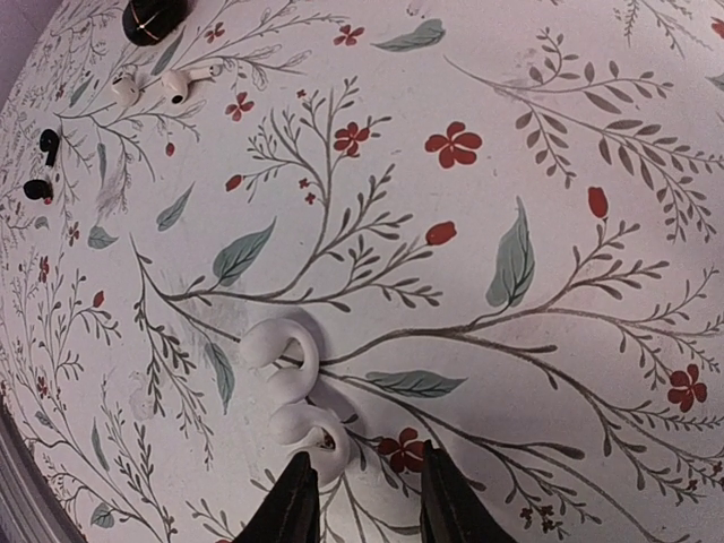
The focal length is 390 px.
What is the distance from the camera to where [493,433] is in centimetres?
9.9

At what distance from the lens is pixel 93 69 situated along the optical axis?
216 mm

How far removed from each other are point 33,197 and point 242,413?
9.02 inches

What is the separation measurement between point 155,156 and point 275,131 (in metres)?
0.07

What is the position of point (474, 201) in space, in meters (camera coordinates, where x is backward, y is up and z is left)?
(-0.111, 0.020, -0.033)

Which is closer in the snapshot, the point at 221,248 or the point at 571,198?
the point at 571,198

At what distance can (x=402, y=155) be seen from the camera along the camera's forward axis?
0.397 feet

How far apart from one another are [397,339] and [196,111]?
0.450 ft

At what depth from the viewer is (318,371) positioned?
117 millimetres

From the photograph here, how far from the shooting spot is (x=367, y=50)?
0.434ft

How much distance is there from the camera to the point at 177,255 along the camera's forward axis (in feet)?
0.49

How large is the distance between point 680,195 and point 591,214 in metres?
0.03

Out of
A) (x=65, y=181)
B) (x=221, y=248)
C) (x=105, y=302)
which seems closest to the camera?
(x=221, y=248)

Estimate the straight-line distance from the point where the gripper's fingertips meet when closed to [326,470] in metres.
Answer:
0.02

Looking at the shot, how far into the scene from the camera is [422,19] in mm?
126

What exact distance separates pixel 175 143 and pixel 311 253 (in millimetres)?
95

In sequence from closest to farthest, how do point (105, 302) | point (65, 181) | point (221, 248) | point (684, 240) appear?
1. point (684, 240)
2. point (221, 248)
3. point (105, 302)
4. point (65, 181)

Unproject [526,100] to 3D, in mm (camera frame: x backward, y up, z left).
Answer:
(-109, 55, -53)

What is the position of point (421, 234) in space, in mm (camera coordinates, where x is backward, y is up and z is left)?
(-115, 10, -17)

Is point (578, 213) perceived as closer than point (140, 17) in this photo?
Yes

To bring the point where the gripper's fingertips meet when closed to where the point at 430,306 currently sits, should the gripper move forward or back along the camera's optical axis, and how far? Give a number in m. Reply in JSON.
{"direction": "forward", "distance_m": 0.018}

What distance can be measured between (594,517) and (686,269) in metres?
0.08

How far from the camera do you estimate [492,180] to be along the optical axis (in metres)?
0.11

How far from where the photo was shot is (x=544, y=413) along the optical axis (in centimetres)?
9.5

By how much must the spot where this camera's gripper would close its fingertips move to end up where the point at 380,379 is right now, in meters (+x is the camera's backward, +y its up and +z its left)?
(-0.020, 0.019, -0.004)

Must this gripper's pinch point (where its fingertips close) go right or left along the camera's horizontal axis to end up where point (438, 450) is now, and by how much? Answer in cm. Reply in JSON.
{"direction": "right", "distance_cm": 1.7}

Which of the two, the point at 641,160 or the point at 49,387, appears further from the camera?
the point at 49,387
